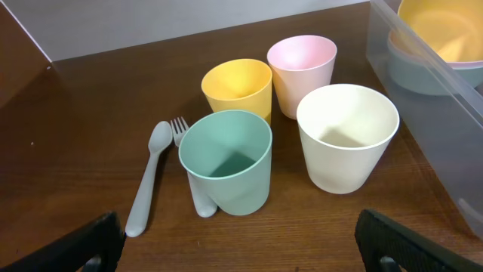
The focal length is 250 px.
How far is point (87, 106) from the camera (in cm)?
44.5
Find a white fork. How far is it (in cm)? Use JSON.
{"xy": [205, 205], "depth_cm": 25.2}
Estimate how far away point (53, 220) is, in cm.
28.3
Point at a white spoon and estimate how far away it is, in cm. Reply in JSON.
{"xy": [161, 136], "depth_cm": 33.2}
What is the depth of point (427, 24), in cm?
29.8
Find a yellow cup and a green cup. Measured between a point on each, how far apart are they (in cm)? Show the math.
Yellow cup: at (237, 81), depth ≈ 29.8 cm
Green cup: at (225, 146), depth ≈ 25.1 cm
Offset in the image plane ≈ 7.8 cm
Depth offset = 29.8 - 25.1 = 4.7 cm
Straight-line distance = √(offset in the image plane² + depth offset²) = √(7.8² + 4.7²) = 9.1 cm
